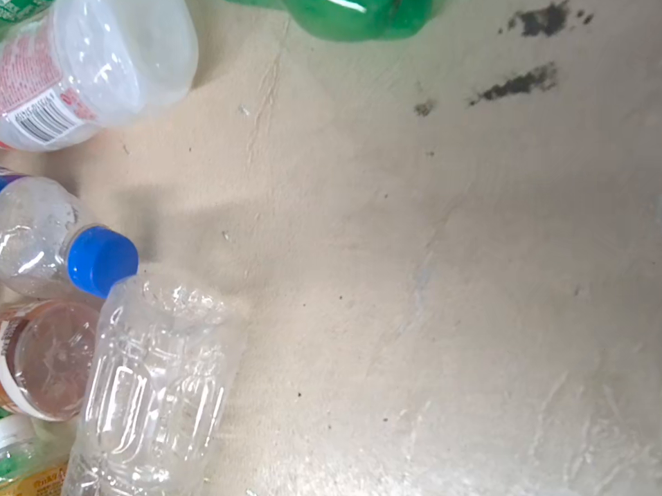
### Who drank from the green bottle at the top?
The photo can't tell me who drank from it.

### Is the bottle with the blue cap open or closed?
It is closed, with its cap on.

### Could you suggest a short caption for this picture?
Plastic bottles on a scuffed beige surface

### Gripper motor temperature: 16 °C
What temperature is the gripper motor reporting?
16 °C

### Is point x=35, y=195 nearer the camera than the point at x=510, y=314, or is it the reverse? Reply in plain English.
The point at x=510, y=314, I think.

